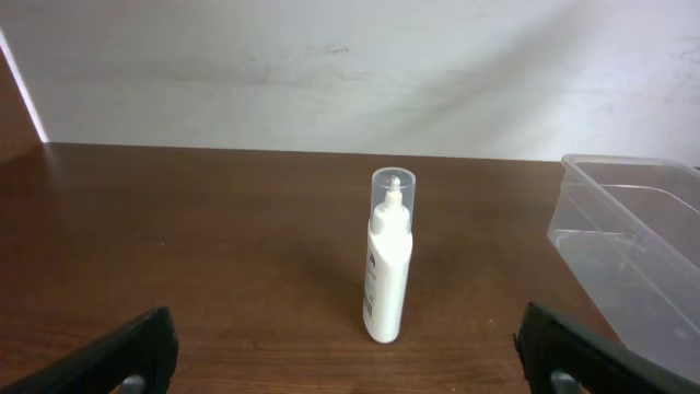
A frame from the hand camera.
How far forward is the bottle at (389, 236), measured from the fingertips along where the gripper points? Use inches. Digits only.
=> 5.4
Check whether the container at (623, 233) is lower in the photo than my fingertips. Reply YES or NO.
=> NO
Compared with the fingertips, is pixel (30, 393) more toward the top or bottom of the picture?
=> bottom
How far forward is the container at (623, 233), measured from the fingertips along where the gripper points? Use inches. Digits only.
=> 7.0
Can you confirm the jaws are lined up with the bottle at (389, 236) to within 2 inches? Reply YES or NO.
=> NO
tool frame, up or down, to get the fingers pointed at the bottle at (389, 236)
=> down
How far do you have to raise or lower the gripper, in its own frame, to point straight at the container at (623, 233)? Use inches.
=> 3.2 down
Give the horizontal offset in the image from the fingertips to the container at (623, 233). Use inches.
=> 8.9 right
